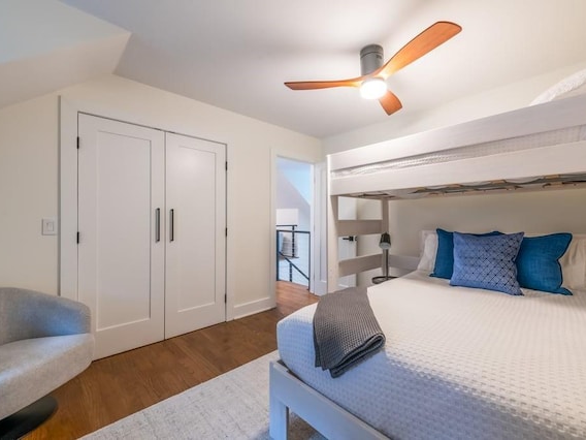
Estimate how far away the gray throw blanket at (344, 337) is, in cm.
99.7
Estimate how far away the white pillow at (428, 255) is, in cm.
232.2
